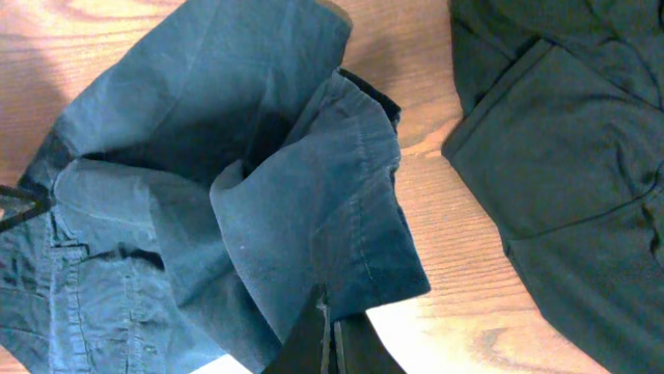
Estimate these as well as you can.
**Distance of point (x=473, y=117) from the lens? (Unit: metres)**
0.329 metres

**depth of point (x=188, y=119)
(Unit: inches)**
14.4 inches

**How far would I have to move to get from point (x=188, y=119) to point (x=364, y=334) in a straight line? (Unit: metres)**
0.354 metres

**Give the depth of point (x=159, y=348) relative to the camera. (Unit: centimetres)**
35.7 centimetres

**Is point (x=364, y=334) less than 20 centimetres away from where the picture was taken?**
yep

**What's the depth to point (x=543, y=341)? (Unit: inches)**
12.9 inches

